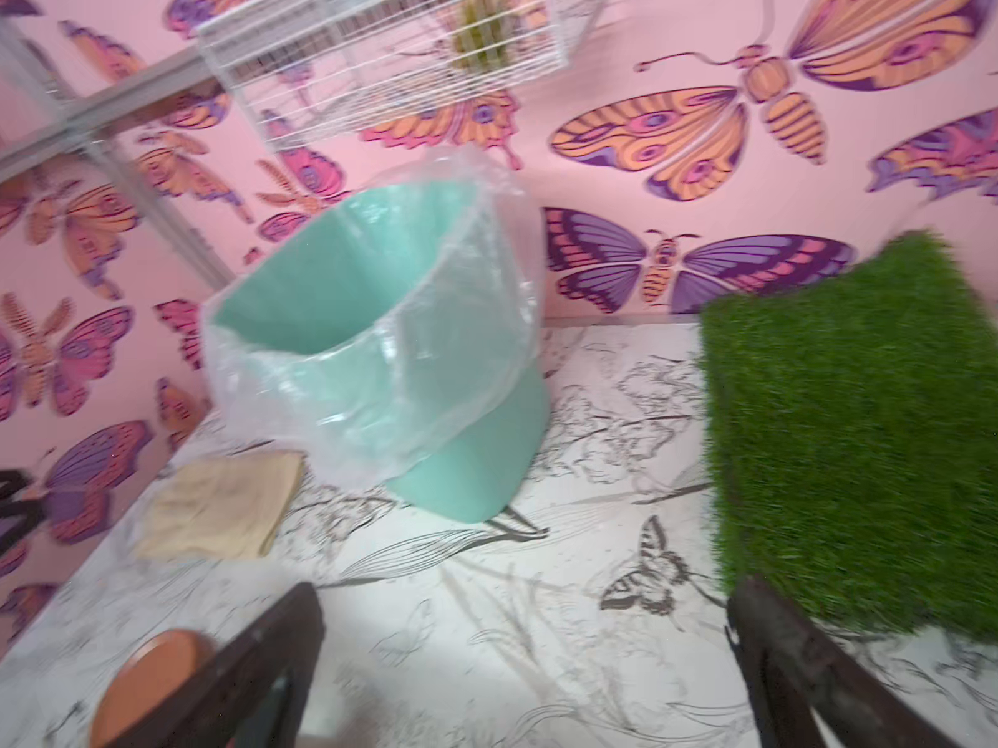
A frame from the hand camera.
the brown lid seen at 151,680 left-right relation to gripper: left
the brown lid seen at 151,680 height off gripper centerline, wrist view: 25.0 centimetres down
